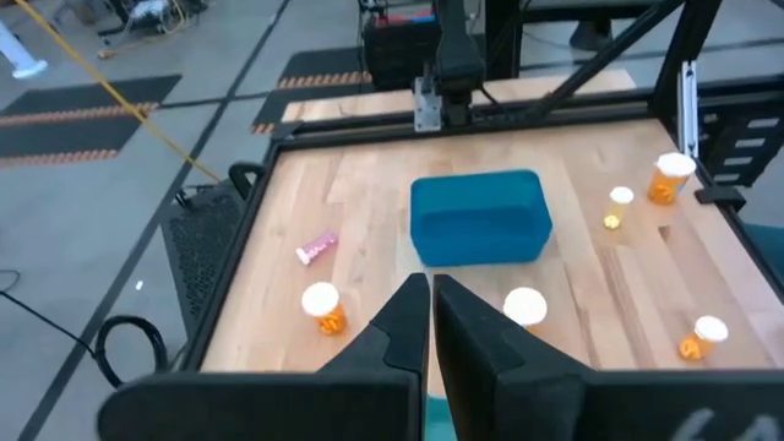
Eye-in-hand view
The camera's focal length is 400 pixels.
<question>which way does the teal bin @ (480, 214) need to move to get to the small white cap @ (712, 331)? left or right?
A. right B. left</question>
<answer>A</answer>
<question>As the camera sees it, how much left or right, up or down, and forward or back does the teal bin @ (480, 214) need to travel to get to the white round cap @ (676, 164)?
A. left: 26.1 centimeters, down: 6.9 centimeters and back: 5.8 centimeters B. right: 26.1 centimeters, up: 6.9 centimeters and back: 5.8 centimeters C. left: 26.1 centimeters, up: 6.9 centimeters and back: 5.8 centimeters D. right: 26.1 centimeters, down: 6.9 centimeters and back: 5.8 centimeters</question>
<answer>B</answer>
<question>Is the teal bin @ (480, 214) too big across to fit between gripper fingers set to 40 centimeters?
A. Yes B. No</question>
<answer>B</answer>
